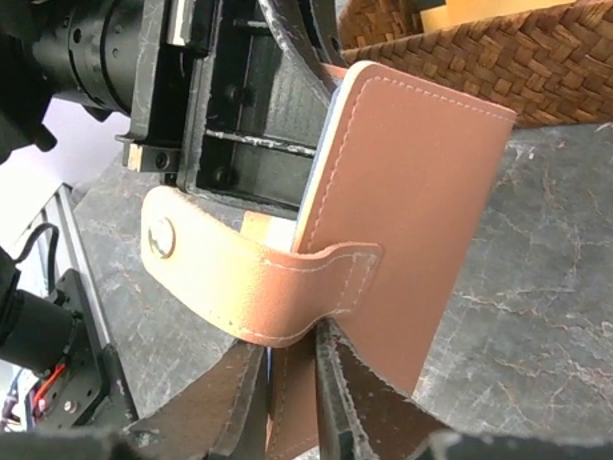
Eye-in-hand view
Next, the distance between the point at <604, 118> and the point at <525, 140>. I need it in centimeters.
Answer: ~4.2 cm
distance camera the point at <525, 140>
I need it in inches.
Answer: Roughly 12.6 in from the viewpoint.
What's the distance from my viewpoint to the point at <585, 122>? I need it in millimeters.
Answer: It's about 299 mm away.
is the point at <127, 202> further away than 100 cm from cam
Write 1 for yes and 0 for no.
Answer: 0
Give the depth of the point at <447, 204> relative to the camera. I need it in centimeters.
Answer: Roughly 14.9 cm.
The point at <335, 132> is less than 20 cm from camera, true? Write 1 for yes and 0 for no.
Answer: 1
